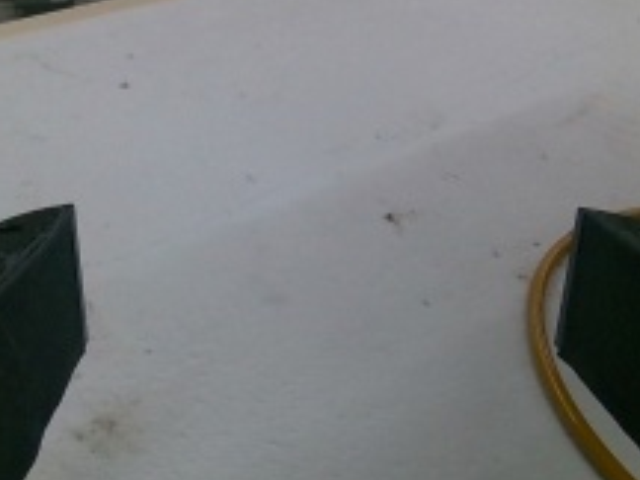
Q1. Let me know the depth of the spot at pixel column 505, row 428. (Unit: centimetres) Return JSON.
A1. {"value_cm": 18.1}

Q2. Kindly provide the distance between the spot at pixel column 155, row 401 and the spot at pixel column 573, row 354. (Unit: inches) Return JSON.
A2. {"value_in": 4.4}

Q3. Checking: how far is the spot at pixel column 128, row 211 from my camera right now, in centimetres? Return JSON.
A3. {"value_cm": 24.0}

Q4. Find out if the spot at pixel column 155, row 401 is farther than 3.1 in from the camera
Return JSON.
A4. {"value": true}

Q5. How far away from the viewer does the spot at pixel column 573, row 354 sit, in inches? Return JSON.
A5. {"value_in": 4.4}

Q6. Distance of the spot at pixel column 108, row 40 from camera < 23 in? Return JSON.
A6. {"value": true}

